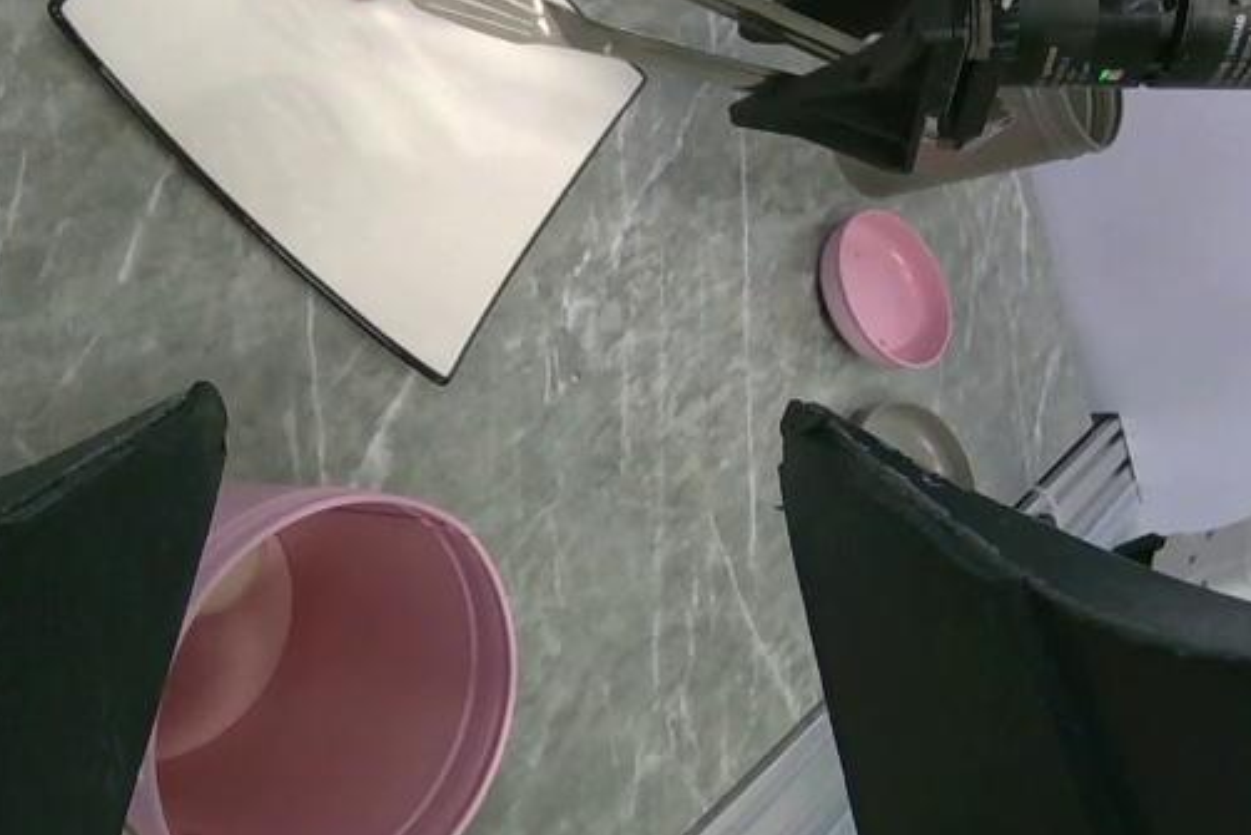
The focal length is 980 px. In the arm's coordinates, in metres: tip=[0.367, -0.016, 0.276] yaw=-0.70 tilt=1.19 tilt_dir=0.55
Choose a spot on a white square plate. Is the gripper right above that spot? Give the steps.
White square plate: pixel (399, 148)
Where the gripper would land: (76, 459)
Error right in the image ≈ 0.120 m
Error up in the image ≈ 0.143 m
Image right, in the arm's axes = (cos(yaw), sin(yaw)) = (cos(-0.70), sin(-0.70)) = (0.765, -0.644)
Image up, in the arm's axes = (-sin(yaw), cos(yaw)) = (0.644, 0.765)
Move = error right * image right + error up * image up = 0.120 * (0.765, -0.644) + 0.143 * (0.644, 0.765) = (0.184, 0.032) m
Target = tip + move = (0.367, -0.016) + (0.184, 0.032) = (0.551, 0.016) m
Length of the move = sqrt(0.184^2 + 0.032^2) = 0.187 m
Lined up (within 0.02 m)? 0.187 >= 0.02, so no
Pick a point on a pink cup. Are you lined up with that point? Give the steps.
Pink cup: pixel (332, 739)
Where the gripper would land: (76, 459)
Error right in the image ≈ 0.072 m
Error up in the image ≈ -0.092 m
Image right, in the arm's axes = (cos(yaw), sin(yaw)) = (cos(-0.70), sin(-0.70)) = (0.765, -0.644)
Image up, in the arm's axes = (-sin(yaw), cos(yaw)) = (0.644, 0.765)
Move = error right * image right + error up * image up = 0.072 * (0.765, -0.644) + (-0.092) * (0.644, 0.765) = (-0.004, -0.117) m
Target = tip + move = (0.367, -0.016) + (-0.004, -0.117) = (0.363, -0.133) m
Length of the move = sqrt((-0.004)^2 + (-0.117)^2) = 0.117 m
Lined up (within 0.02 m)? 0.117 >= 0.02, so no
